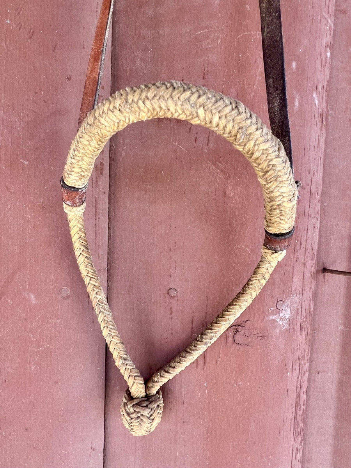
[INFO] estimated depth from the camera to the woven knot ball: 0.393 m
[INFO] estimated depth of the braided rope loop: 0.330 m
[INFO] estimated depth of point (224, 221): 0.417 m
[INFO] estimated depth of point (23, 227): 0.395 m
